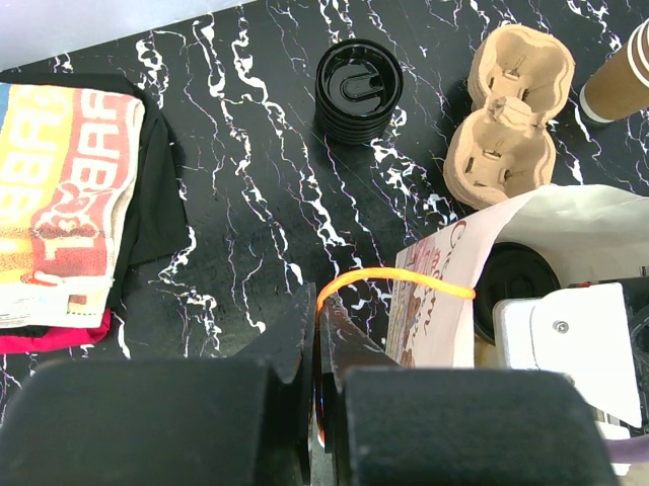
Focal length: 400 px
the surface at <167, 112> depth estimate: 0.461 metres
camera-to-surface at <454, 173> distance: 0.409 metres
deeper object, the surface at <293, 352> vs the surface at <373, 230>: The surface at <373, 230>
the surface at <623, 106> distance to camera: 0.461 metres
